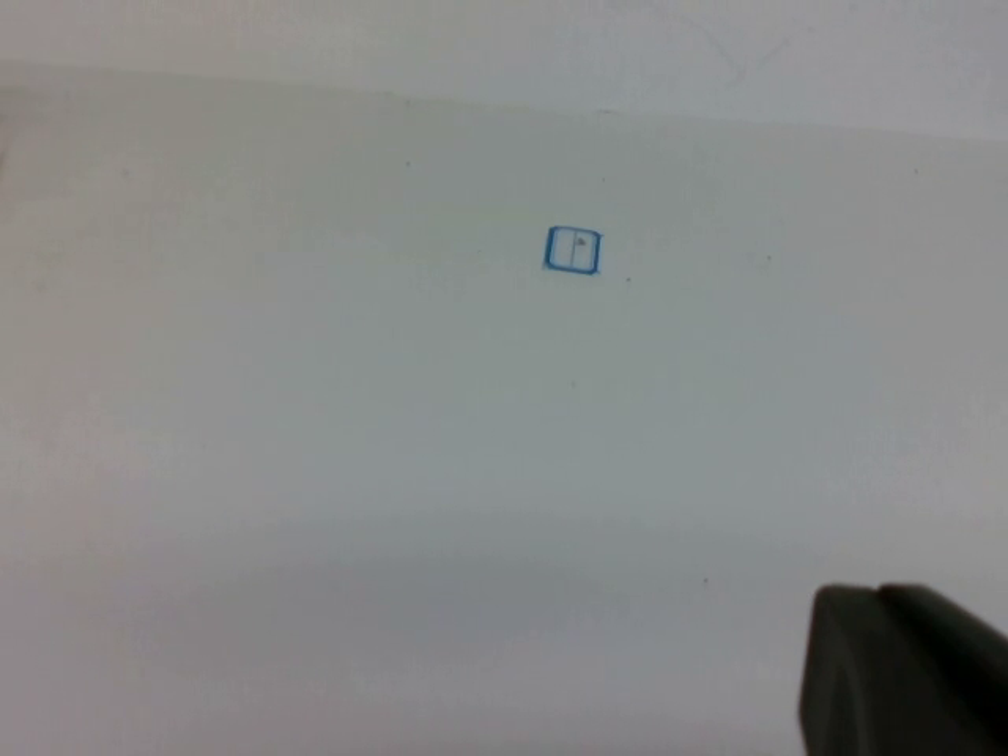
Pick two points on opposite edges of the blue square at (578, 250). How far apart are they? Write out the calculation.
Actual size ~ 2.0 cm
Endpoints: (545, 247), (598, 253)
Size in the image = sqrt((598 - 545)**2 + (253 - 247)**2) = 53 px
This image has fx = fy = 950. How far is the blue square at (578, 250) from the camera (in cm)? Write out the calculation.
Depth = focal length * actual size / size in the image = 950 * 2.0 / 53 = 35.8 cm
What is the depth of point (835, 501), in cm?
28.5
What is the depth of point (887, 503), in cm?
28.7
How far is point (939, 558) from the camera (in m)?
0.275
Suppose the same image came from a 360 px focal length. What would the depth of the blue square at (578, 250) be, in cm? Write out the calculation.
Depth = focal length * actual size / size in the image = 360 * 2.0 / 53 = 13.6 cm
